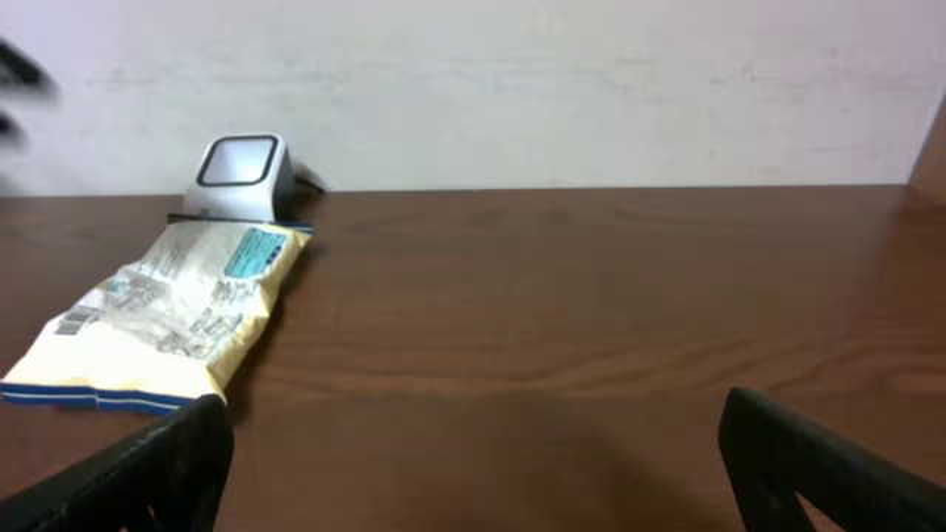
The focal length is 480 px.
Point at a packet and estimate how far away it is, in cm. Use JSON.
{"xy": [142, 349], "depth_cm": 28.8}
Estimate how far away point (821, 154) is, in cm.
56.9
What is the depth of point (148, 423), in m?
0.30
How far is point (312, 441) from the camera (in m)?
0.28
